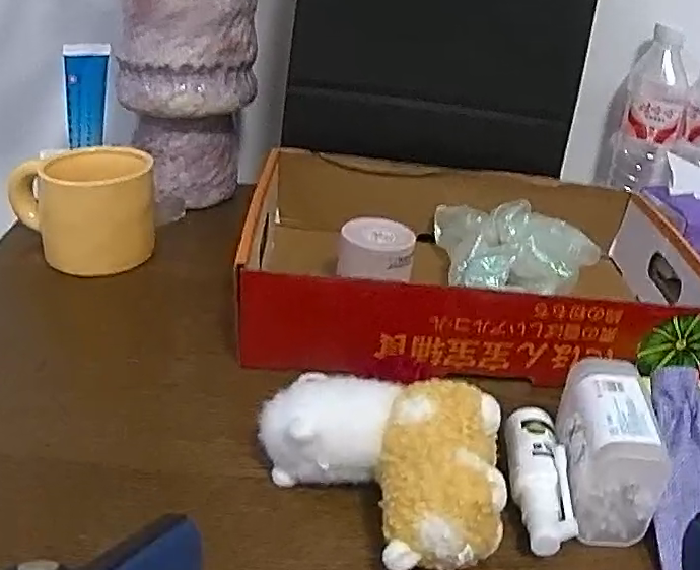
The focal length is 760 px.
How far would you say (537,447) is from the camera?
1.255 ft

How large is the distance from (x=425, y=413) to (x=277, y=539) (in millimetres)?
94

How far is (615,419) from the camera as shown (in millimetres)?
350

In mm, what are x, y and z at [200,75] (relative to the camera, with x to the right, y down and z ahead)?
(-133, -182, 637)

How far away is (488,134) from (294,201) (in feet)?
0.589

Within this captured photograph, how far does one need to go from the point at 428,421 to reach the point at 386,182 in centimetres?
33.8

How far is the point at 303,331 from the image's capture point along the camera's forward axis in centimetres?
46.4

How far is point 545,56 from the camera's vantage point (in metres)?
0.622

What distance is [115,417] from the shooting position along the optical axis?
0.422 metres

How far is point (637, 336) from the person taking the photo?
18.35 inches

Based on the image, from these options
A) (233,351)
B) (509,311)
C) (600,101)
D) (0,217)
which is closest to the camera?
(509,311)

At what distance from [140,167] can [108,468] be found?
0.299 m

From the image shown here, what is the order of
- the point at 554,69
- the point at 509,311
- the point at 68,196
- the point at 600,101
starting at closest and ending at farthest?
the point at 509,311 → the point at 68,196 → the point at 554,69 → the point at 600,101

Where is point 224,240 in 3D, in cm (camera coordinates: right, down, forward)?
(-10.8, -3.9, 64.6)

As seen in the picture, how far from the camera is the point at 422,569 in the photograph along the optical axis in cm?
33.7

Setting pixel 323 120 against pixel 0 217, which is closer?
pixel 323 120

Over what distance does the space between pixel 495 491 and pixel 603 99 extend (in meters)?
0.562

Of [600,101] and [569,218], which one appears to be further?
[600,101]

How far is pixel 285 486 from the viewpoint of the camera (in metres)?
0.383

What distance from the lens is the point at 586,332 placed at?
0.464 m

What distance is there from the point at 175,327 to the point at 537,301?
24.4 centimetres

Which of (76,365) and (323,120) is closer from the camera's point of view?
(76,365)

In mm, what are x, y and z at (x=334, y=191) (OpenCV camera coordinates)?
(-14, -81, 659)
